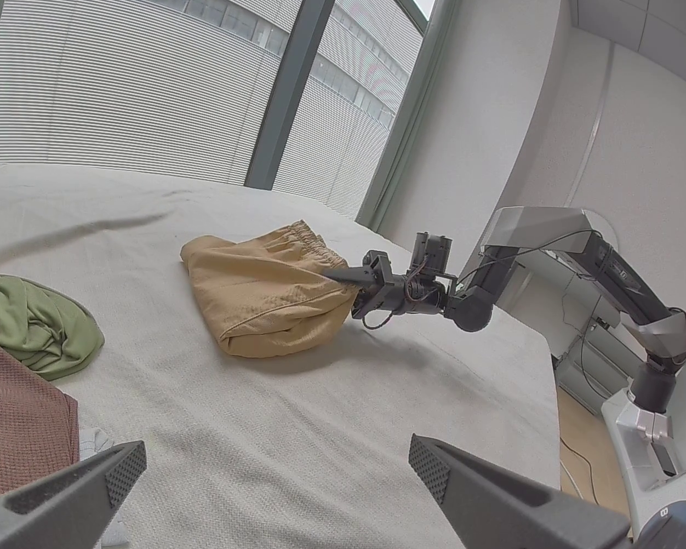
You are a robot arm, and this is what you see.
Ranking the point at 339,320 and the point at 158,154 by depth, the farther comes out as the point at 158,154.
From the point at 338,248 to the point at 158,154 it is 0.89 metres.
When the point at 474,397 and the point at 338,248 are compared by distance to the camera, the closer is the point at 474,397.
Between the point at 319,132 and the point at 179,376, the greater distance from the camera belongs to the point at 319,132.
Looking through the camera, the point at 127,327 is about 0.24 metres away.
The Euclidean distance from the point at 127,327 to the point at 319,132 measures 1.64 metres.
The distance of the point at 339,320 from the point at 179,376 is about 0.21 metres.
